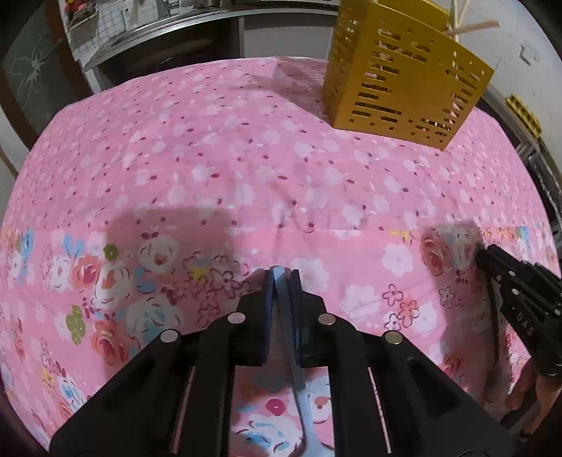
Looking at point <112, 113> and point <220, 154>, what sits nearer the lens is point <220, 154>.
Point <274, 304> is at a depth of 0.12 m.
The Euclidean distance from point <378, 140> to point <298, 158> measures 0.09 m.
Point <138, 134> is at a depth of 0.17 m.
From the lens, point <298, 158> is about 0.17 m away.
